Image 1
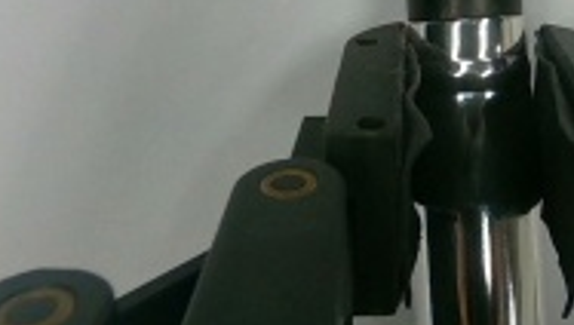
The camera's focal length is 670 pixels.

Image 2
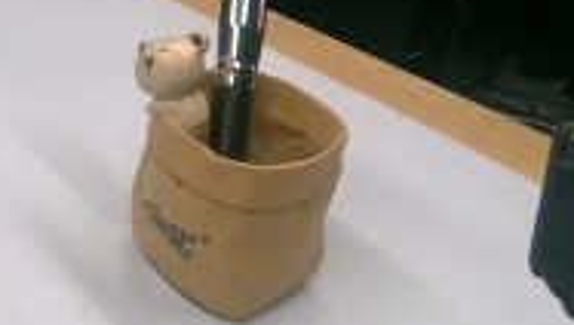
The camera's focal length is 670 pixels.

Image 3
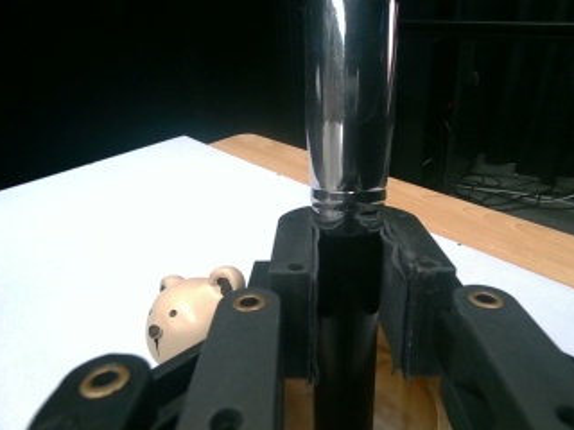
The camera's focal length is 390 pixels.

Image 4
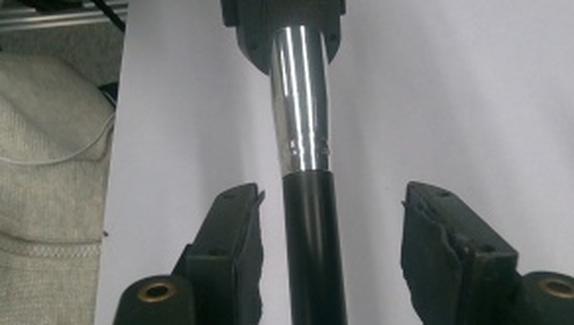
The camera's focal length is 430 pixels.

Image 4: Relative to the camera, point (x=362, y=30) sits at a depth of 278mm.
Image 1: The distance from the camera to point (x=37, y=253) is 126mm.
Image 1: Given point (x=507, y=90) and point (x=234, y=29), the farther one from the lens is point (x=234, y=29).
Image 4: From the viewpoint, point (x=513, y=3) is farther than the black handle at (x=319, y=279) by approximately 169mm.
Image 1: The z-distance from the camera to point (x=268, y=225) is 69mm.
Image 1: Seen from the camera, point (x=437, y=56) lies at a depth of 82mm.
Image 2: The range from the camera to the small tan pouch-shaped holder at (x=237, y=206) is 246mm.
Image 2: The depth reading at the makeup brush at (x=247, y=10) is 277mm.
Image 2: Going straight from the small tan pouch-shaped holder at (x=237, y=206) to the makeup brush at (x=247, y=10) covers 85mm.
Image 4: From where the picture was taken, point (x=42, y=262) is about 227mm away.
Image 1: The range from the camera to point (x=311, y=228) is 68mm.
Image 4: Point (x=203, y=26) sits 286mm from the camera.
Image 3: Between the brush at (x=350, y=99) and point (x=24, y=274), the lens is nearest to the brush at (x=350, y=99).
